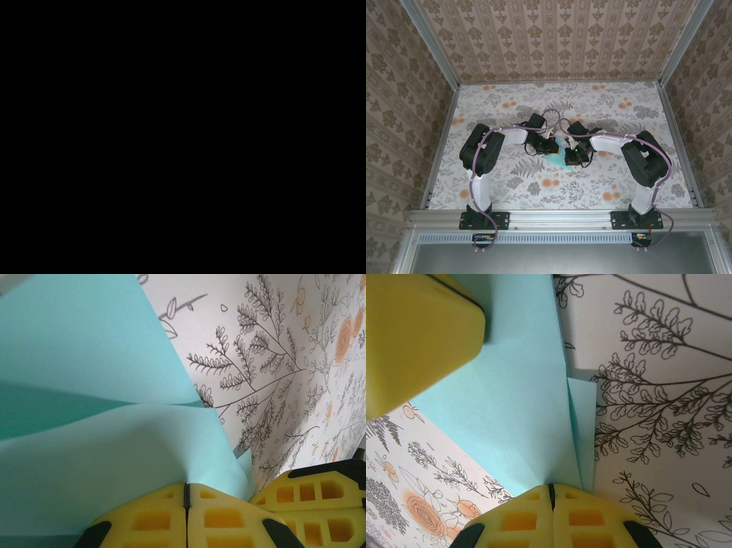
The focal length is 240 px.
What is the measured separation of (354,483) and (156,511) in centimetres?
9.9

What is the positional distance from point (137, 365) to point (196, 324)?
27 mm

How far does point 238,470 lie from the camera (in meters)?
0.12

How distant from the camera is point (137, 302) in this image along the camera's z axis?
0.202 feet

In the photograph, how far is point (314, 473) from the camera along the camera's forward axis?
129 millimetres

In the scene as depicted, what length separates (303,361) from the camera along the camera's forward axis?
152mm

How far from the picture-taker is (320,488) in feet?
0.40

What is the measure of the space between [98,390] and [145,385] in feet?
0.05

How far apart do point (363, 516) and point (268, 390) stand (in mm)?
70

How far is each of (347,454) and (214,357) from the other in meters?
0.39

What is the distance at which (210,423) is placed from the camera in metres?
0.10

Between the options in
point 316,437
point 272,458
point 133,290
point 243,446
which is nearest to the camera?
point 133,290

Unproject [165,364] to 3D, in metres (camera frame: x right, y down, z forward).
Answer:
(-0.005, -0.014, 0.073)

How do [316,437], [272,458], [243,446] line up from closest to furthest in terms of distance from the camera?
[243,446], [272,458], [316,437]

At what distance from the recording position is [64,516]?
0.06 meters

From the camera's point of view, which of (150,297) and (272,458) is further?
(272,458)

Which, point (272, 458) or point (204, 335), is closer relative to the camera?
point (204, 335)

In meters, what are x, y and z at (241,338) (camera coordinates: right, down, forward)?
(0.024, -0.030, 0.099)

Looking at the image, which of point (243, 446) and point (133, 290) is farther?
point (243, 446)

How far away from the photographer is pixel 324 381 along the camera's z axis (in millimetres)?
194

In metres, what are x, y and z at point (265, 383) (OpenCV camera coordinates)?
(0.043, -0.015, 0.123)

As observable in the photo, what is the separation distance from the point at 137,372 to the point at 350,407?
0.32 meters

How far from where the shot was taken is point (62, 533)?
6.2 centimetres
